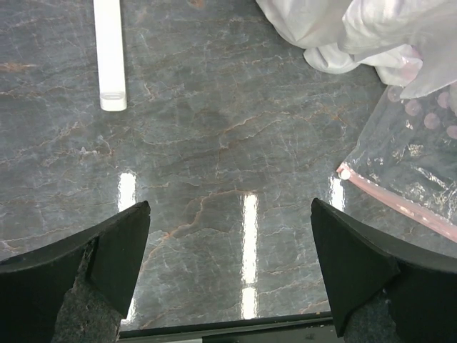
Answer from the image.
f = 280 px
Ignoring sideways offset, the white peg is ahead of the fingertips along the gripper's axis by 24.1 cm.
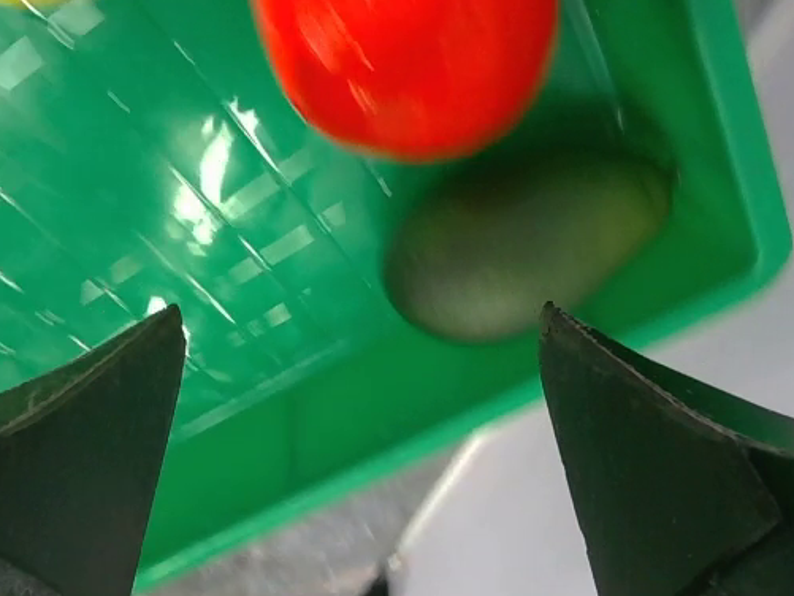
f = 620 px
Ignoring sideways offset, the blurred red food is ahead of the fingertips along the gripper's axis by 4.3 cm.
